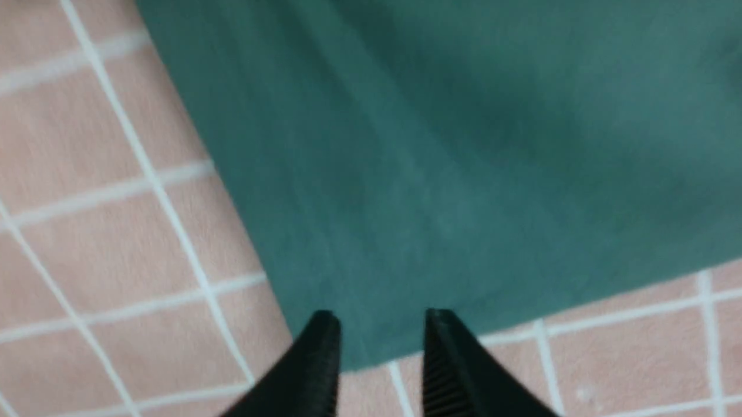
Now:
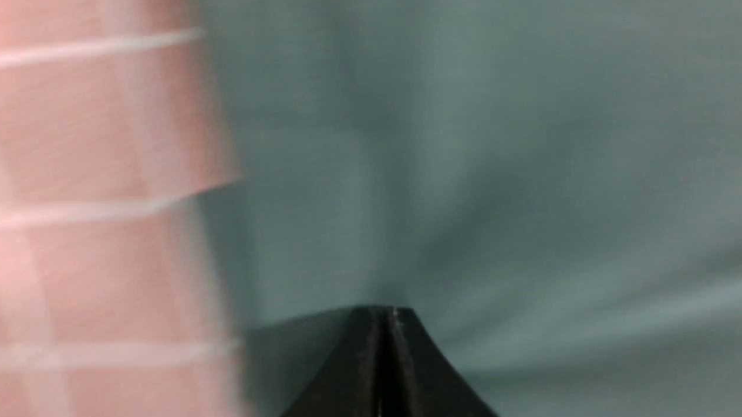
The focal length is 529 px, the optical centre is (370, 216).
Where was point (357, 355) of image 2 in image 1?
on the gripper
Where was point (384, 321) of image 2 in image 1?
on the gripper
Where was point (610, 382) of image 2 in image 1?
out of view
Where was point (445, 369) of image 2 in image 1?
on the gripper
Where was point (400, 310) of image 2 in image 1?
on the gripper
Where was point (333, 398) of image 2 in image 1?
on the gripper
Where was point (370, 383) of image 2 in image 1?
on the gripper
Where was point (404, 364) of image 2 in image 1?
on the gripper
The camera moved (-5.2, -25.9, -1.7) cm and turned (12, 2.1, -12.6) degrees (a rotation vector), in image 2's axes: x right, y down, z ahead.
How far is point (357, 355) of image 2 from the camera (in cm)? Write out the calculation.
Same point in image 1: it moves with the camera, so can't triangulate
Depth by eye ≈ 9.3 cm
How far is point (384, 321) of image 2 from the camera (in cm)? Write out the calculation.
Same point in image 1: it moves with the camera, so can't triangulate
Depth by eye ≈ 10.8 cm
